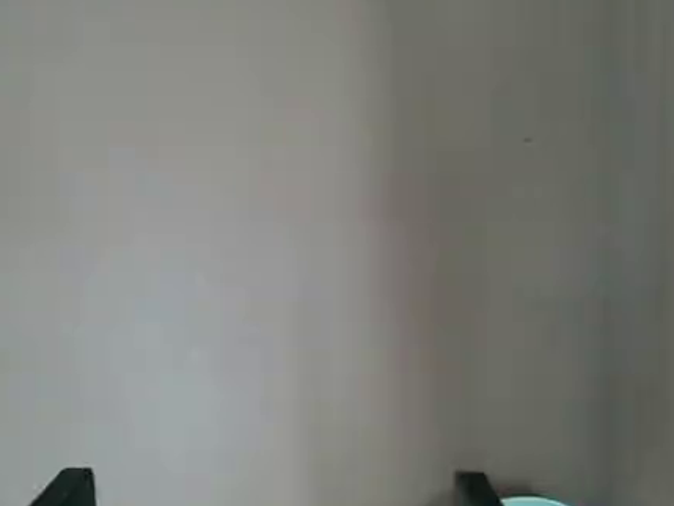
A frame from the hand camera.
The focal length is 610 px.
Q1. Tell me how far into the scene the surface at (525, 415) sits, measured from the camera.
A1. 0.619 meters.

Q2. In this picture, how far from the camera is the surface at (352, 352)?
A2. 0.604 meters.

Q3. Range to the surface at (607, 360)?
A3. 0.619 meters.

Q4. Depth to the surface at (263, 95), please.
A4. 0.580 meters.

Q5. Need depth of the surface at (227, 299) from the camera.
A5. 0.593 meters.

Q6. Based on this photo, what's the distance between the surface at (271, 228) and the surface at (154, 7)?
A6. 0.232 meters.

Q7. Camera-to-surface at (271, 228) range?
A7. 0.590 meters.

